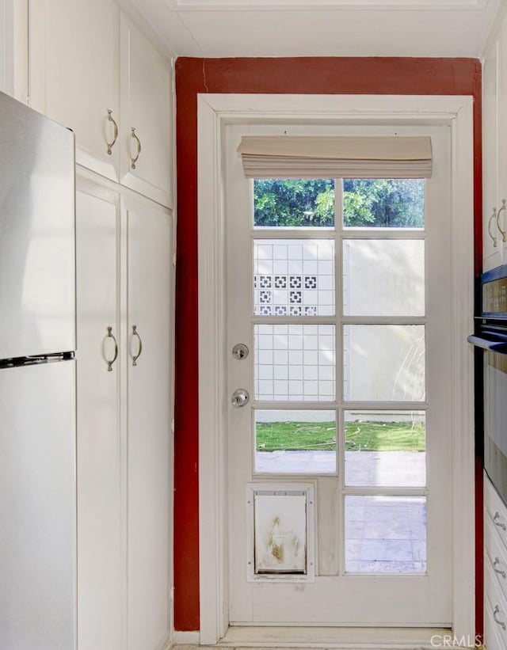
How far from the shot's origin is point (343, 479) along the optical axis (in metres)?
2.16

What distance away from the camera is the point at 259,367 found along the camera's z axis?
2186 millimetres

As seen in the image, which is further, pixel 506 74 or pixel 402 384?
pixel 402 384

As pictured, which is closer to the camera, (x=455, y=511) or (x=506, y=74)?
(x=506, y=74)

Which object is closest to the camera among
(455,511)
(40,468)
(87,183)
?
(40,468)

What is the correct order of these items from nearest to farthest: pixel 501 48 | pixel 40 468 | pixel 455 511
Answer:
1. pixel 40 468
2. pixel 501 48
3. pixel 455 511

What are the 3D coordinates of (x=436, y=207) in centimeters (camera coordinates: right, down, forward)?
(67, -44, 213)

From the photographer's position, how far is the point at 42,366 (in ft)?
2.54

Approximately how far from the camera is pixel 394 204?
2.15 meters

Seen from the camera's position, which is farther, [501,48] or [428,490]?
[428,490]

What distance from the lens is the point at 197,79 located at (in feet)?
6.89

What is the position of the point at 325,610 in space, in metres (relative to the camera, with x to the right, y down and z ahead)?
(0.27, 1.06, 2.15)

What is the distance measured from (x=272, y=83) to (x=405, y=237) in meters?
0.74

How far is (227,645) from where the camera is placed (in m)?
2.09

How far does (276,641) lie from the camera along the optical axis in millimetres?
2100

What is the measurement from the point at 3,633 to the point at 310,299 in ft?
5.39

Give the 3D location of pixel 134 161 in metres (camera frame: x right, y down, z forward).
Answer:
(-0.36, -0.49, 1.73)

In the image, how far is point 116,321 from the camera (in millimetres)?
1629

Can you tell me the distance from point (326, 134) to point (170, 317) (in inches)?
34.9

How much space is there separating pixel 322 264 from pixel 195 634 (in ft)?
4.71

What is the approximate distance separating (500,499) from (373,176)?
1172mm

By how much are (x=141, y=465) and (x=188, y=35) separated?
140 cm

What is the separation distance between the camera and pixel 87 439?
144cm
